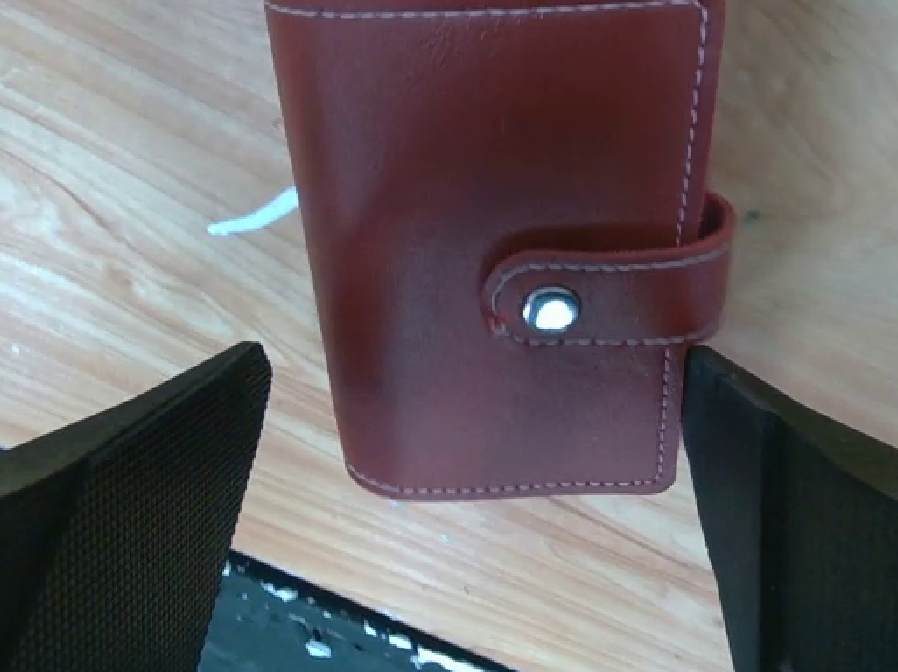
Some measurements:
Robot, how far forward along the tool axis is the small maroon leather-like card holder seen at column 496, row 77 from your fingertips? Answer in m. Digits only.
0.009
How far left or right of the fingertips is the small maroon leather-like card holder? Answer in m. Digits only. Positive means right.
+0.005
